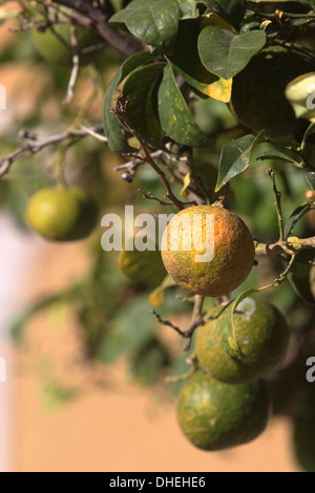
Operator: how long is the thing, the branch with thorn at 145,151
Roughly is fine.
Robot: 9 cm
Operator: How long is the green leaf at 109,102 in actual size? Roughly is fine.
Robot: 7 cm
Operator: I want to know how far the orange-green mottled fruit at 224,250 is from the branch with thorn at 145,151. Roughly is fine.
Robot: 9 cm
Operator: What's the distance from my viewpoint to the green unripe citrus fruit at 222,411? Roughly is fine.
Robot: 79 cm
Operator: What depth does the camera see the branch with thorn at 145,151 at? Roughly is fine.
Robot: 64 cm
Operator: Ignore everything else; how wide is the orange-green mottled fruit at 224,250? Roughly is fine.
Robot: 6 cm
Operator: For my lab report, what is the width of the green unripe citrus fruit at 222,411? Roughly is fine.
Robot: 8 cm
